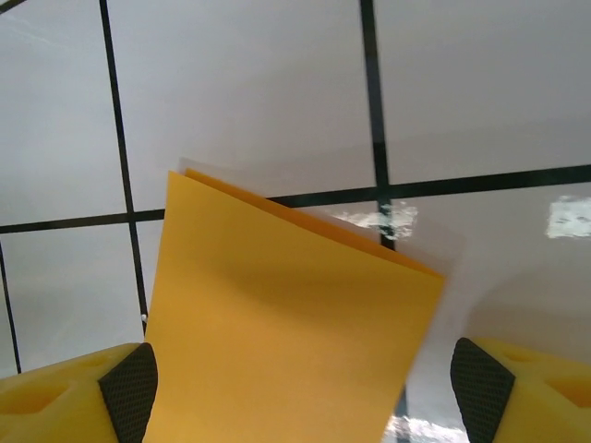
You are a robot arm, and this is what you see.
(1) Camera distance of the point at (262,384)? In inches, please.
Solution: 4.9 in
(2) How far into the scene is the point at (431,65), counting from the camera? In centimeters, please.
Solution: 9.2 cm
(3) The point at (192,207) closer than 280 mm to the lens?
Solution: yes
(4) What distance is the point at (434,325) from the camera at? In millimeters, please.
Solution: 99 mm
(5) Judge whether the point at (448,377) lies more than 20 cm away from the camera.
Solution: no
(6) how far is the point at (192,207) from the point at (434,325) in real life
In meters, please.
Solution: 0.087 m
